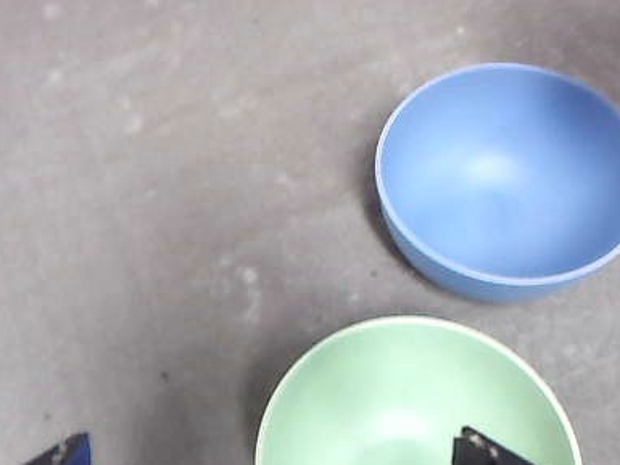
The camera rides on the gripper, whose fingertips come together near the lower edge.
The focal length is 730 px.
Measured left/right from the fingertips, the blue bowl @ (512, 176) sits 0.16 meters right.
In the gripper's forward direction, the gap from the tips to the green bowl @ (363, 419) measures 0.25 meters.
The distance between the lens and the blue bowl @ (512, 176) is 0.48 meters.
